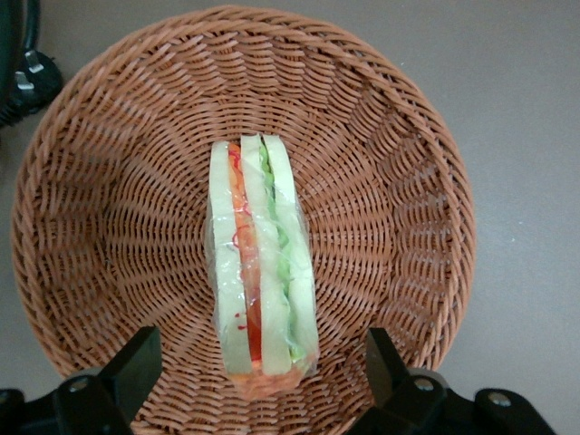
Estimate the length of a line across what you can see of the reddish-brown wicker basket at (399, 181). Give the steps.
Actual size ≈ 28.7 cm
Edges: (13, 220), (474, 220)
Size in the image = 474 - 13 = 461 px
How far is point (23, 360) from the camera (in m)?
0.288
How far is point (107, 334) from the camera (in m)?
0.254
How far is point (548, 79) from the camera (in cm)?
26.0
